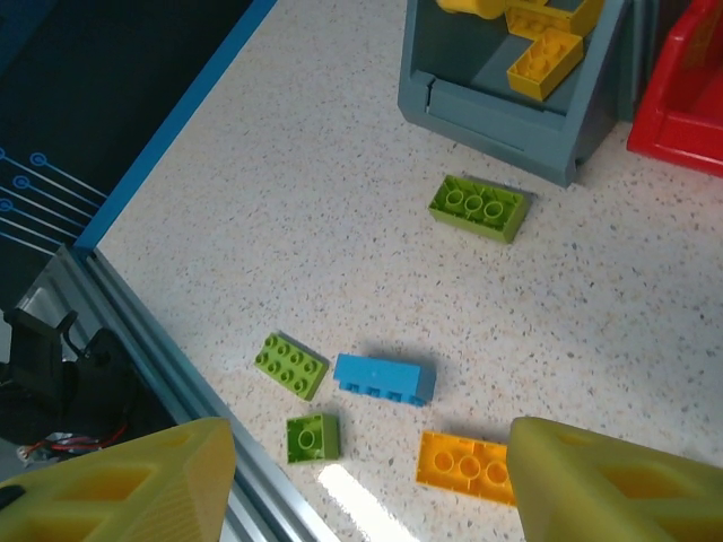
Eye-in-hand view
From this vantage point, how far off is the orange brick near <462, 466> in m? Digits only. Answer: 0.261
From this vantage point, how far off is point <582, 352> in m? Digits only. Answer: 0.271
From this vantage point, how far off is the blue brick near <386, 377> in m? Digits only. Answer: 0.291
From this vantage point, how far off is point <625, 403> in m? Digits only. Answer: 0.251
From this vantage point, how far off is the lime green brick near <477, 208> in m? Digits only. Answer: 0.334
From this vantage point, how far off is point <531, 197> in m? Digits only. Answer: 0.326
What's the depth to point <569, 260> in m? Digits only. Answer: 0.296
